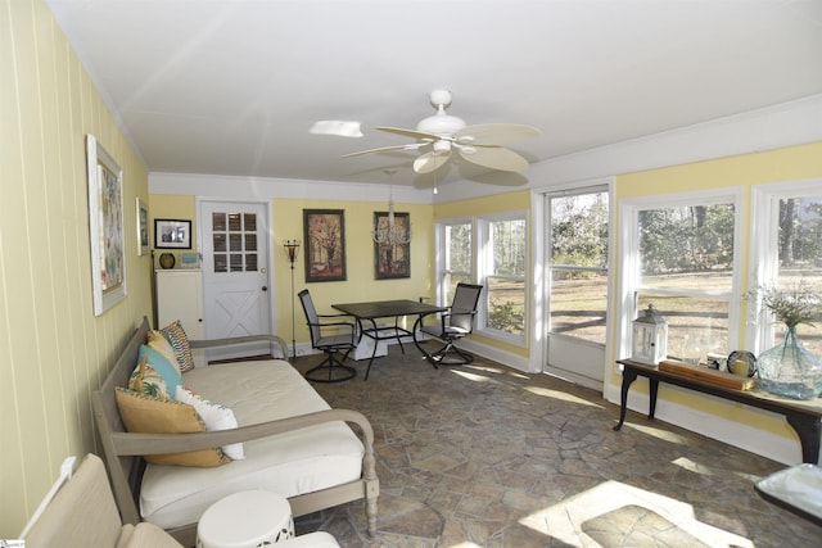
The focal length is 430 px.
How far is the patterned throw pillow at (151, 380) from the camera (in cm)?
211.3
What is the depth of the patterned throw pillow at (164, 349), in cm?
306.9
